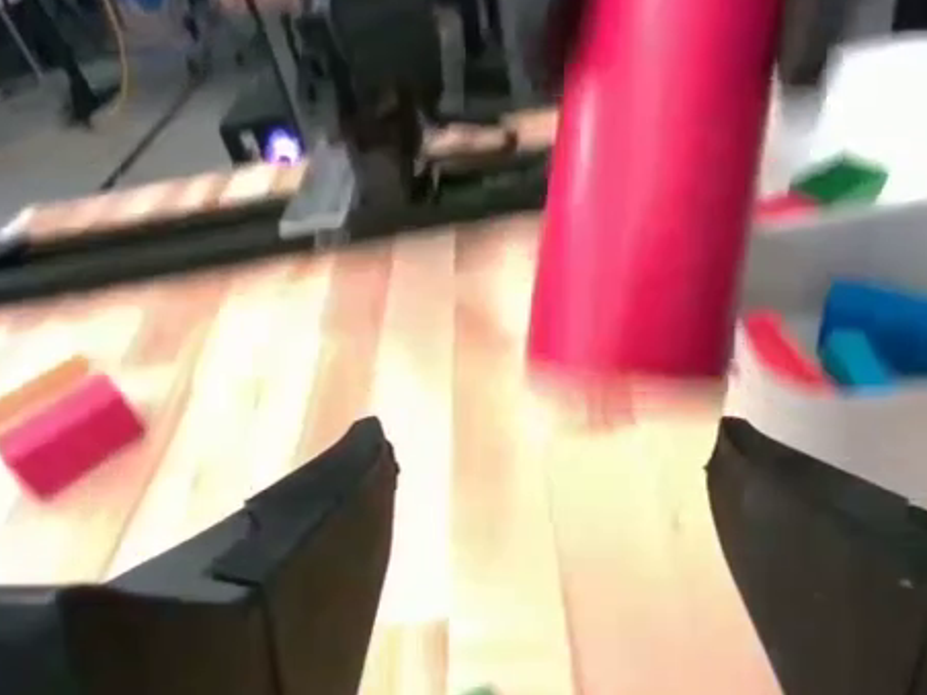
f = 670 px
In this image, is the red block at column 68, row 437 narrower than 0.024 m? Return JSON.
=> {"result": false}
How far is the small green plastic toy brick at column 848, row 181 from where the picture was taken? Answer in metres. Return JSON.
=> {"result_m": 0.390}
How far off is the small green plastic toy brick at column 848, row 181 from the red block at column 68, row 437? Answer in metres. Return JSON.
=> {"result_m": 0.455}
